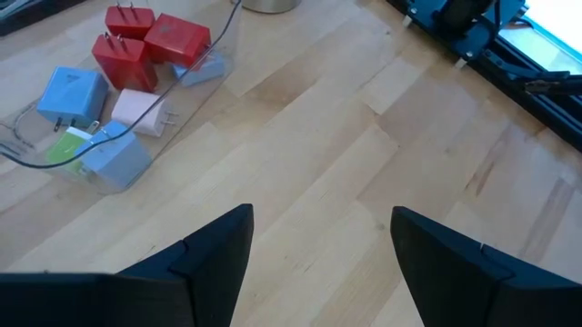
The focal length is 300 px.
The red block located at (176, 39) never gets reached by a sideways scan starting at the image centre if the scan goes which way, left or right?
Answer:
right
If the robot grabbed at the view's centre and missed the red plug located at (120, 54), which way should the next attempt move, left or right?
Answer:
left
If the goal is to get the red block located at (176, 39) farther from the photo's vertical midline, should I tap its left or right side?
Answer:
right
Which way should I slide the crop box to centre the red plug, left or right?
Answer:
left
